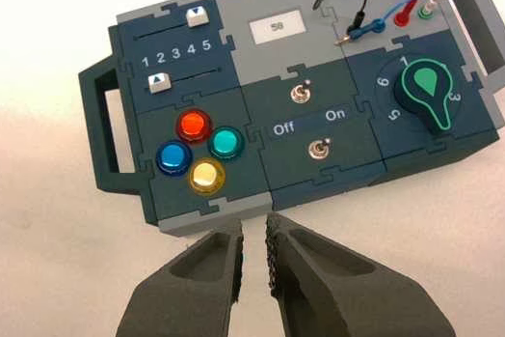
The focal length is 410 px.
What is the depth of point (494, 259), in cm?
39.3
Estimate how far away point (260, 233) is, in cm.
41.7
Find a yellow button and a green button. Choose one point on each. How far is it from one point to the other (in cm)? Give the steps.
Yellow button: pixel (206, 176), depth: about 34.6 cm
Green button: pixel (225, 143), depth: about 35.3 cm
Gap in the image plane: about 3.2 cm
Depth gap = 35.3 - 34.6 = 0.7 cm
Straight-line distance = sqrt(gap in the image plane^2 + depth gap^2) = sqrt(3.2^2 + 0.7^2) = 3.3 cm
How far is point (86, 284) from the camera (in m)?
0.42
